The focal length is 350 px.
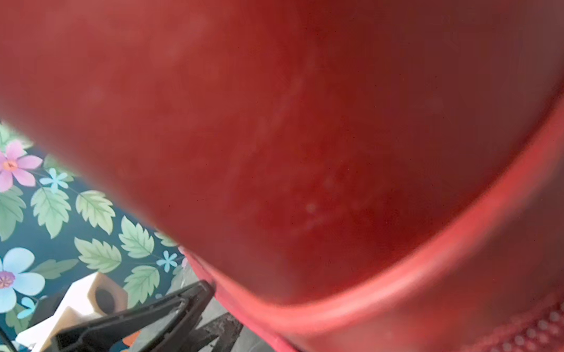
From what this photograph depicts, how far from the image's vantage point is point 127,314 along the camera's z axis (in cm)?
24.1

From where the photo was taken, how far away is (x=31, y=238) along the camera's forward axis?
0.640 metres

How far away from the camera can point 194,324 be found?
20.8 centimetres

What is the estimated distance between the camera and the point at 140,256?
700 millimetres

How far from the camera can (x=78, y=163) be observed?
0.056 meters

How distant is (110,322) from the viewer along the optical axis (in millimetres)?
232

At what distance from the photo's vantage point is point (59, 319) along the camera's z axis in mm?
258

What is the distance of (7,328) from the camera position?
2.050 ft
